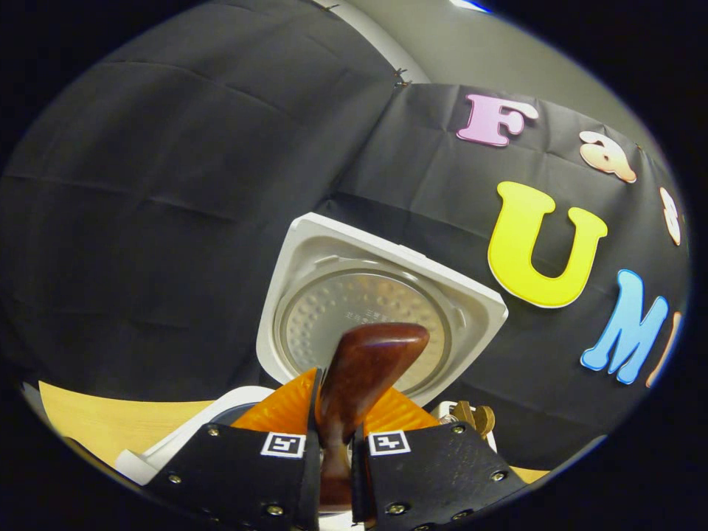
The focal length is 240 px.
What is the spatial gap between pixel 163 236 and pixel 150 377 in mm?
633

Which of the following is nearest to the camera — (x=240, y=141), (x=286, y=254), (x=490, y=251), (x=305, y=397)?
(x=305, y=397)

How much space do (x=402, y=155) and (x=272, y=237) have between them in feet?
1.67

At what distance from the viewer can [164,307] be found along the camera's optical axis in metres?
0.61

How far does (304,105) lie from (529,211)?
86.0cm

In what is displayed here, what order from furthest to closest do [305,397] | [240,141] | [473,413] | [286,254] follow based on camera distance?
[240,141] → [473,413] → [286,254] → [305,397]

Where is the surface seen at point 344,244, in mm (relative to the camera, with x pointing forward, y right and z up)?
(190, -8, 19)

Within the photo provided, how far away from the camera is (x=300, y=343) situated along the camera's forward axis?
8.59 inches

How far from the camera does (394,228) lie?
0.65 m

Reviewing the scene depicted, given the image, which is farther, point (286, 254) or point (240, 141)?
point (240, 141)

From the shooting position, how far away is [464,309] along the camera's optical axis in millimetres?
192

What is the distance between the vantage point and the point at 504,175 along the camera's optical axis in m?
0.52

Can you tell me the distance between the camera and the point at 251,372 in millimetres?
687

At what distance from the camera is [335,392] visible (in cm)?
7.1

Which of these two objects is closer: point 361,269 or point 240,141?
point 361,269

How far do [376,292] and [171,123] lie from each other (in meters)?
0.86

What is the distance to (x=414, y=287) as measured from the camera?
0.19m

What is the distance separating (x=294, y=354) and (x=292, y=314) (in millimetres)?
50

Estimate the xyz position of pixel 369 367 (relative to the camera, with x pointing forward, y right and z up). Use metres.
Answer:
(0.067, 0.005, -0.035)

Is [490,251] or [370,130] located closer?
[490,251]

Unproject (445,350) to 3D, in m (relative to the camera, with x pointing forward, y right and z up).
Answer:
(0.201, 0.088, -0.090)

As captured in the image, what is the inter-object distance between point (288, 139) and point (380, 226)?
1.613ft

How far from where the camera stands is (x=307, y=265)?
20.1 centimetres
